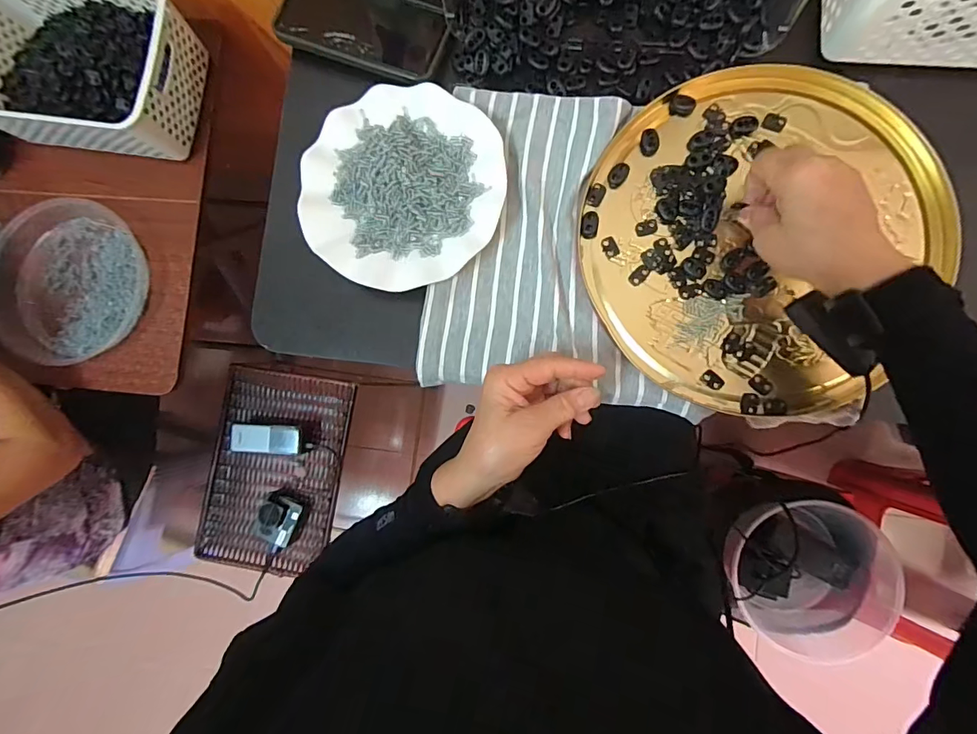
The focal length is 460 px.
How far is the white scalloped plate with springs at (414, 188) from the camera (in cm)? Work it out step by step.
Edge pixels: (299, 192), (506, 192)
True size ≈ 18.9 cm
Size in the image = 506 - 299 = 207 px
Distance from the camera = focal length × true size / size in the image = 460 × 18.9 / 207 = 42.0 cm
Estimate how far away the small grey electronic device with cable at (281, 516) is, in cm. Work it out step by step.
Edge pixels: (297, 494), (268, 544)
True size ≈ 10.5 cm
Size in the image = √((297 - 268)² + (544 - 494)²) = 58 px
Distance from the camera = focal length × true size / size in the image = 460 × 10.5 / 58 = 83.3 cm
